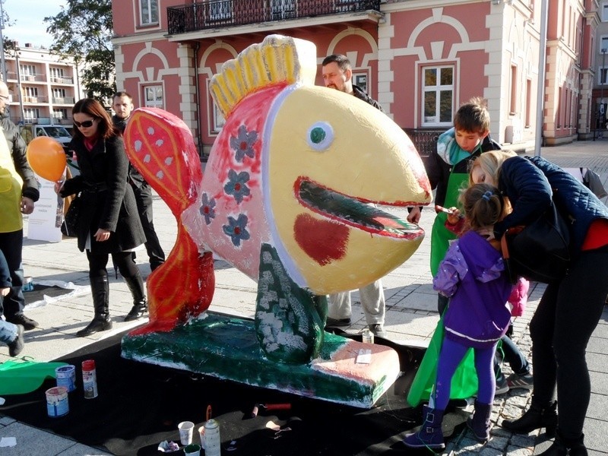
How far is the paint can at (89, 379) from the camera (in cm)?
297.3
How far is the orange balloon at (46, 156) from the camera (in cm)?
389.3
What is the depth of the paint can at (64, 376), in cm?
302.9
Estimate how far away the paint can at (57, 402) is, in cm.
279.5
